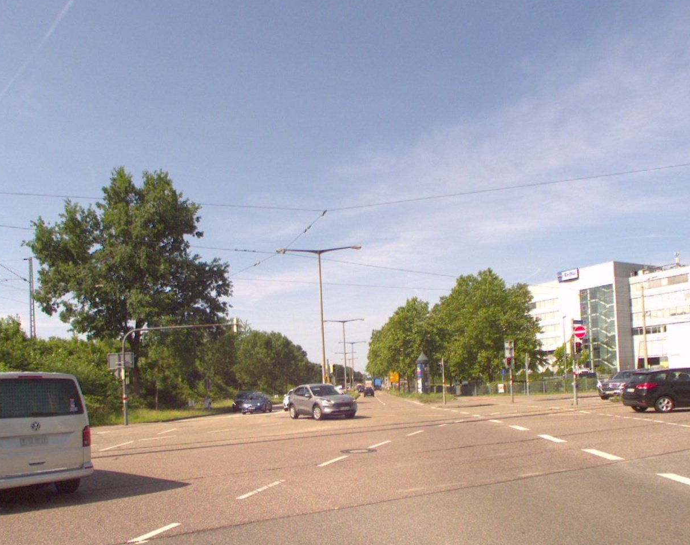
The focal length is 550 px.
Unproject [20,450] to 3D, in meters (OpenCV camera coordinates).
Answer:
(-4.42, 2.34, 6.93)

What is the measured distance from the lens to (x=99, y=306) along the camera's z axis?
157 feet

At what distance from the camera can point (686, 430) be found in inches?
556

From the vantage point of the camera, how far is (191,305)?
5228 centimetres

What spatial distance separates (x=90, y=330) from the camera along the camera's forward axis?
46.6 metres

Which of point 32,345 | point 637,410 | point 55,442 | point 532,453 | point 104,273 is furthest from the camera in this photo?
point 104,273

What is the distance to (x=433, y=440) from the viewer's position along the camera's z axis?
1409cm

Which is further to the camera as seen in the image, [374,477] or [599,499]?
[374,477]

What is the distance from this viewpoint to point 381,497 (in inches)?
285

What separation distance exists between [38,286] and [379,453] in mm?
47226

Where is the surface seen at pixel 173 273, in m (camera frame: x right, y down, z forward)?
(-16.27, 0.15, 52.03)

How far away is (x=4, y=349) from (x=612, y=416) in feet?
121

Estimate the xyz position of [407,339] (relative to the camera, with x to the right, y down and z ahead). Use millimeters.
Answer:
(7678, 8597, 71339)

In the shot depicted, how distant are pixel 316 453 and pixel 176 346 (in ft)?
109

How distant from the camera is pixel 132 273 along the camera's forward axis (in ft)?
151

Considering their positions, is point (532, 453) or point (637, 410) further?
point (637, 410)

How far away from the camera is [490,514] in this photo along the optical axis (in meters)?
6.04

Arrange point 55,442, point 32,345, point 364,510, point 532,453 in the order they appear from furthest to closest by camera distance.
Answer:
point 32,345
point 532,453
point 55,442
point 364,510

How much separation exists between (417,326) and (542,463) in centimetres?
6081

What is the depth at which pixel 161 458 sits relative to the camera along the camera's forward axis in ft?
40.1

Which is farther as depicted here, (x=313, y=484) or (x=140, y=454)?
(x=140, y=454)

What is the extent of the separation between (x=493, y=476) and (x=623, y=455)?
3.36 meters

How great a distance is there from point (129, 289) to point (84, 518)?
148 ft
